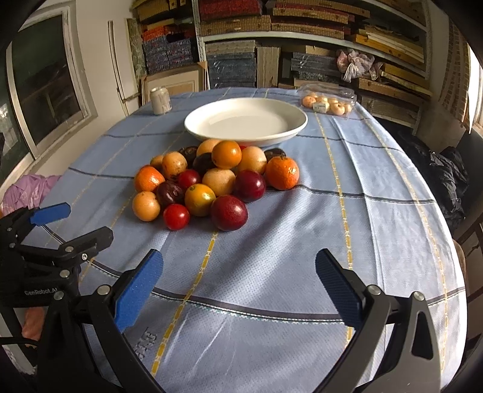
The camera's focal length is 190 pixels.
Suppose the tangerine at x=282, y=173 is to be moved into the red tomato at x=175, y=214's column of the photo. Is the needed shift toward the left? Yes.
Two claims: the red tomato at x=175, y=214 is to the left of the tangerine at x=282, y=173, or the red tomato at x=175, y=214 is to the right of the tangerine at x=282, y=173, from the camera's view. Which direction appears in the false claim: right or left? Right.
